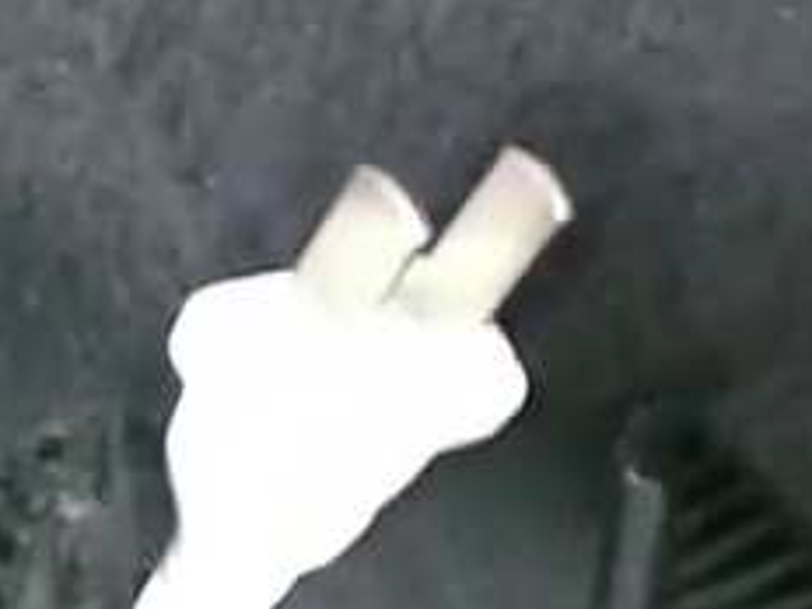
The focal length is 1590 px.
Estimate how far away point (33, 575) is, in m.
0.110
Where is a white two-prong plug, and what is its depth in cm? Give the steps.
Location: (320, 397)
Edges: (210, 284), (398, 492)
Size in the image = √((398 − 210)² + (492 − 284)²) = 280 px
Real size ≈ 2.0 cm
Depth = focal length × real size ÷ size in the image = 1590 × 2.0 ÷ 280 = 11.4 cm
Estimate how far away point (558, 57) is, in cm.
10.6
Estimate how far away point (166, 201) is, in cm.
11.3
